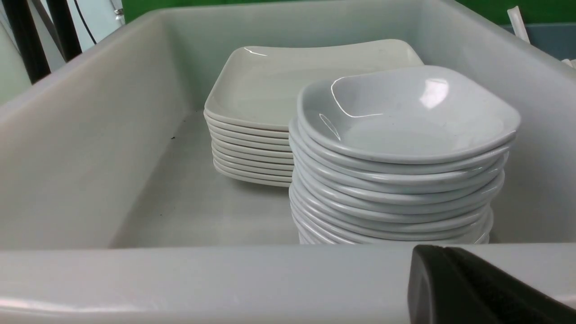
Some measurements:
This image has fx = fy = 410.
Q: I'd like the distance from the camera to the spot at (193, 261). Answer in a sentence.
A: The spot at (193, 261) appears at a camera distance of 13 cm.
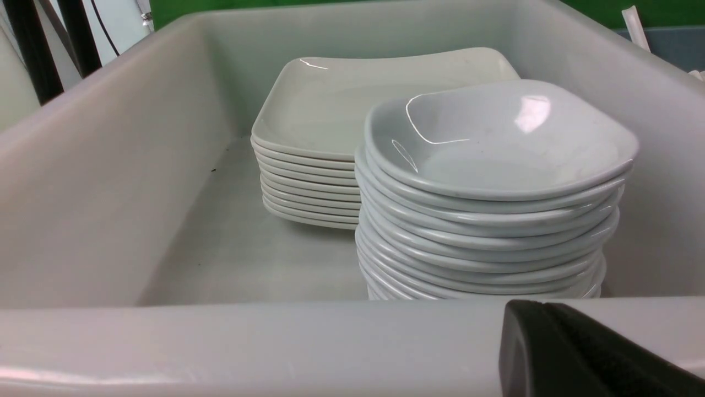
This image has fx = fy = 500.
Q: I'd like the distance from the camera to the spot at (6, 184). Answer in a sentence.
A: The spot at (6, 184) appears at a camera distance of 26 cm.
